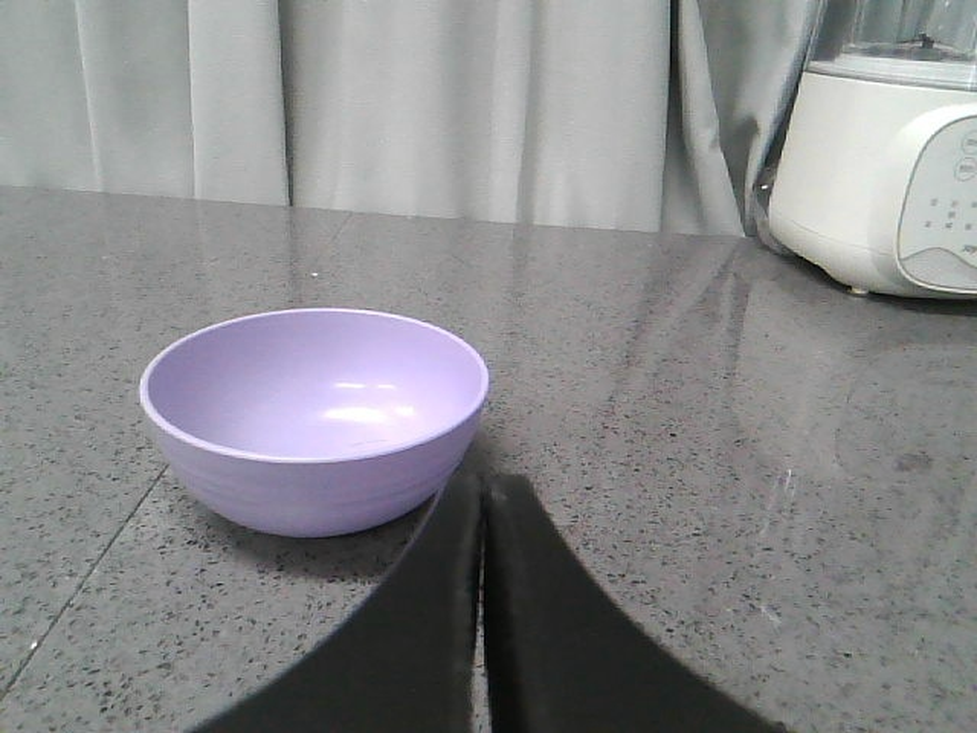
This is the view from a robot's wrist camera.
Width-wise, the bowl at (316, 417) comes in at 11 centimetres.
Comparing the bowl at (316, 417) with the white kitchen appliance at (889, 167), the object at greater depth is the white kitchen appliance.
